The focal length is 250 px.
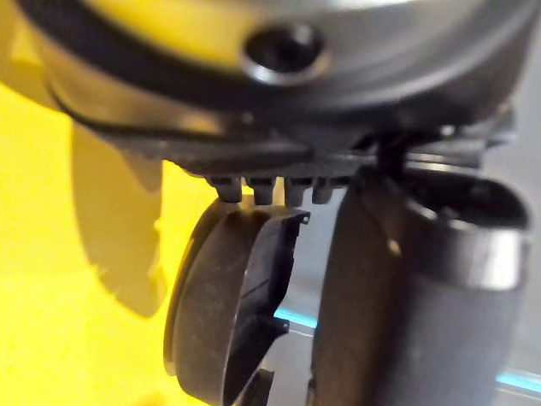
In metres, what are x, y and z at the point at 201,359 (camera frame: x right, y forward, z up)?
(-0.039, 0.143, -0.089)

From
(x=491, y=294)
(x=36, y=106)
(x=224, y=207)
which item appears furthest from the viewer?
(x=224, y=207)

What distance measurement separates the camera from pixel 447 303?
1.63 inches

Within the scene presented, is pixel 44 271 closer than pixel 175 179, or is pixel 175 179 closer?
pixel 44 271

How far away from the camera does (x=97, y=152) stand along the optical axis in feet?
0.29

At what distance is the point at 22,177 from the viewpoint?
2.67 inches

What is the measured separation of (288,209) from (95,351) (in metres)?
0.15

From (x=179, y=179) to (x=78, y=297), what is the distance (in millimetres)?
67

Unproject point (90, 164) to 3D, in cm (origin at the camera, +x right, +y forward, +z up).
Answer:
(-5.8, 8.6, 1.2)

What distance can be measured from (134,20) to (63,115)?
50 millimetres

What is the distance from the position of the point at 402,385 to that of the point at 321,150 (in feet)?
0.16

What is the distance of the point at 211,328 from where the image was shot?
143mm

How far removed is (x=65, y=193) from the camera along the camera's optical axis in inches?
3.14

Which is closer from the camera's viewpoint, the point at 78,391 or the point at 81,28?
the point at 81,28

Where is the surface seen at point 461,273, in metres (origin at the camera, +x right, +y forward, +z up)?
(0.031, 0.040, -0.011)

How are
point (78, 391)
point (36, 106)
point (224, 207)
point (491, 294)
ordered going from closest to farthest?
point (491, 294) → point (36, 106) → point (78, 391) → point (224, 207)

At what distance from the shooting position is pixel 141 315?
12.8cm

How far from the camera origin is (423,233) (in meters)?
0.04

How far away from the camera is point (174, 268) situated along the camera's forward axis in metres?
0.15

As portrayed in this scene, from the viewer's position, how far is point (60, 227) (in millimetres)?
80

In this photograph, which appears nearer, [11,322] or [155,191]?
[11,322]

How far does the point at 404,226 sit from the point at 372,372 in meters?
0.03

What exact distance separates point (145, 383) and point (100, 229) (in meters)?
0.10
